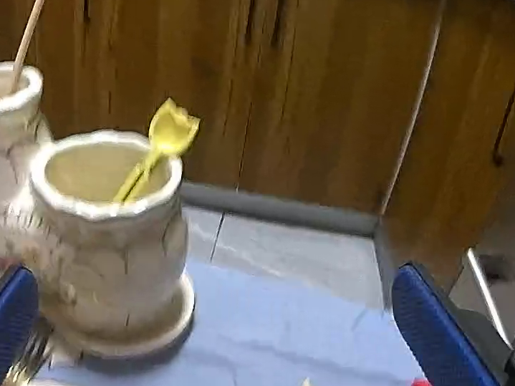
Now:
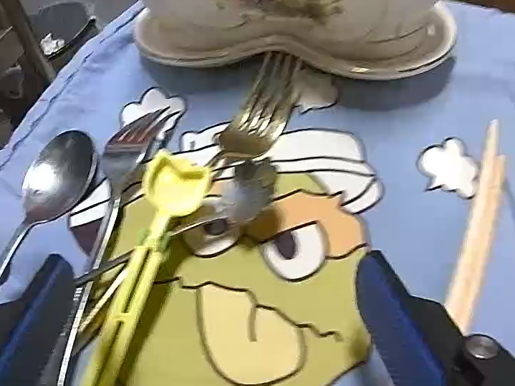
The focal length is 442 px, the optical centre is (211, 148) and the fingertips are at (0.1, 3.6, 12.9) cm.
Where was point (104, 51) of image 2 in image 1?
out of view
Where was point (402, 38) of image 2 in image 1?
[130, 326]
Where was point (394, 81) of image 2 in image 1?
[120, 357]
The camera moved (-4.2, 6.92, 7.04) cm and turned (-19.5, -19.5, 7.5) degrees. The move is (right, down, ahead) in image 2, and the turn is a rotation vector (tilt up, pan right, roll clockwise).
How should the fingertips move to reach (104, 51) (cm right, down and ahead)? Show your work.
In image 1: out of view, so can't triangulate
Estimated depth: about 27.9 cm
Right of the camera: about -7.0 cm
Down from the camera: about -6.4 cm
From the fingertips = (right, down, depth) - fingertips = (-7.0, -6.4, 27.9) - (0.1, 3.6, 12.9) = (-7.1, -10.0, 15.0) cm
If I closed now, would that point be between the fingertips? no
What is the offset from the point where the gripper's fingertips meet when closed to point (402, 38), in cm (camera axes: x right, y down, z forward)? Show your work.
In image 1: (130, 326)
Lens distortion: too large to triangulate
Estimated depth: about 19.4 cm
Right of the camera: about 9.2 cm
Down from the camera: about -5.3 cm
From the fingertips = (right, down, depth) - fingertips = (9.2, -5.3, 19.4) - (0.1, 3.6, 12.9) = (9.1, -8.9, 6.5) cm
If I closed now, would that point be between the fingertips? no
